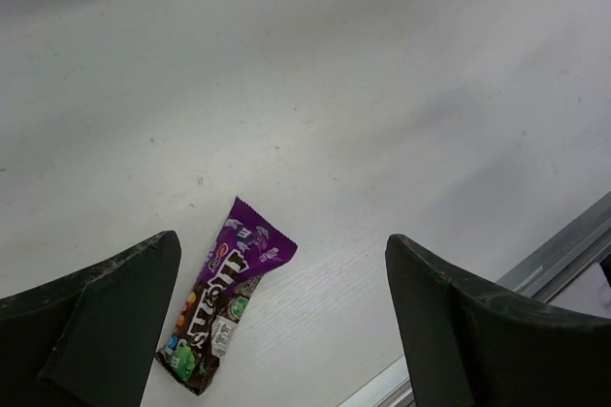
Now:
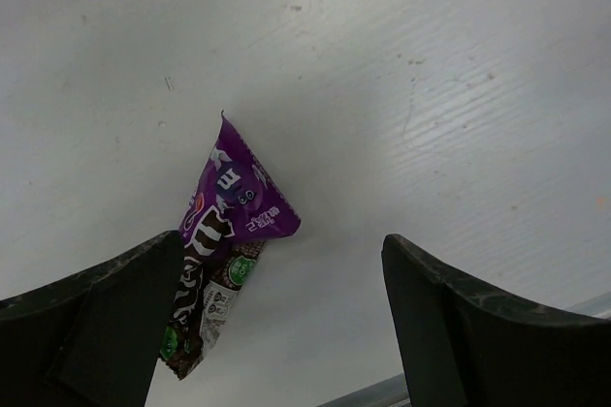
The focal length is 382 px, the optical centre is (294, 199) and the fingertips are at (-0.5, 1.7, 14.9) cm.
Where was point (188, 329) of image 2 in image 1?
[202, 355]
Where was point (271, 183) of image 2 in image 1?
[275, 229]
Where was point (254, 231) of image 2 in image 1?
[264, 261]
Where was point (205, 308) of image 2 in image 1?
[213, 339]
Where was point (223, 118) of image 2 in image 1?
[236, 200]
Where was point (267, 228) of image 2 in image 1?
[272, 259]
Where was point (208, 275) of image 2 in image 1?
[216, 310]
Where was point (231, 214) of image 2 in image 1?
[246, 254]
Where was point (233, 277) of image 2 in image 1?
[234, 312]
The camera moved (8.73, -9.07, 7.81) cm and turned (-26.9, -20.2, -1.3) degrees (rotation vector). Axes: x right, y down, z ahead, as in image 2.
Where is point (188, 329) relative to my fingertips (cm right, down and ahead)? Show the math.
In image 1: (202, 355)
Lens distortion: small
Without the rotation = (202, 355) rotated by (26.9, 20.2, 1.3) degrees = (341, 164)
Disparity in y = 164 − 329 = -165 px
Pixels from centre = 164 − 199 = -35 px
Depth = (focal length × move down − pixels from centre × move ahead) ÷ disparity = (382 × (-9.07) − (-35) × 7.81) ÷ (-165) = (-3464.74 − (-273.35)) ÷ (-165) = -3191.39 ÷ (-165) = 19.3 cm
Right of the camera = (x − centre x) × depth ÷ focal length = (188 − 294) × 19.3 ÷ 382 = -5.4 cm
Down from the camera = (y − centre y) × depth ÷ focal length = (329 − 199) × 19.3 ÷ 382 = 6.6 cm
From the fingertips = (right, down, depth) − fingertips = (-5.4, 6.6, 19.3) − (-0.5, 1.7, 14.9) = (-4.9, 4.9, 4.4) cm
Between the fingers? no
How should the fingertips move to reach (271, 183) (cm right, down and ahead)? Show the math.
In image 1: (275, 229)
Lens distortion: small
Without the rotation = (275, 229) rotated by (26.9, 20.2, 1.3) degrees = (422, 37)
Disparity in x = 422 − 271 = 151 px
Pixels from centre = 422 − 294 = 128 px
Depth = (focal length × move right − pixels from centre × move ahead) ÷ disparity = (382 × 8.73 − 128 × 7.81) ÷ 151 = (3334.86 − 999.68) ÷ 151 = 2335.18 ÷ 151 = 15.5 cm
Right of the camera = (x − centre x) × depth ÷ focal length = (271 − 294) × 15.5 ÷ 382 = -0.9 cm
Down from the camera = (y − centre y) × depth ÷ focal length = (183 − 199) × 15.5 ÷ 382 = -0.6 cm
From the fingertips = (right, down, depth) − fingertips = (-0.9, -0.6, 15.5) − (-0.5, 1.7, 14.9) = (-0.4, -2.3, 0.6) cm
Between the fingers? no
